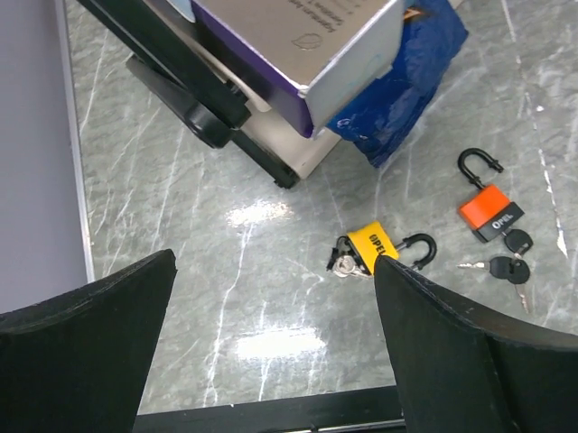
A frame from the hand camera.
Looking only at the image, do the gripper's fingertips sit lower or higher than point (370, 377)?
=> Higher.
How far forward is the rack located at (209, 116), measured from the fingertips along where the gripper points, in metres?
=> ~0.060 m.
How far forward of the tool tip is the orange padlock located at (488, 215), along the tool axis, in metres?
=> ~0.139 m.
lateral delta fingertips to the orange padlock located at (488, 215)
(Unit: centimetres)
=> Right: 19.7 cm.
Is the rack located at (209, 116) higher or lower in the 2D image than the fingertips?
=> Higher.
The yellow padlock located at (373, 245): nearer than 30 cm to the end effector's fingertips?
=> Yes.
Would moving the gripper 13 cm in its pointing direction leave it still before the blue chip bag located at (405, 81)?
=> Yes.
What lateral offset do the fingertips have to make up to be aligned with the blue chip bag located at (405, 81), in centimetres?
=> Right: 11.0 cm.
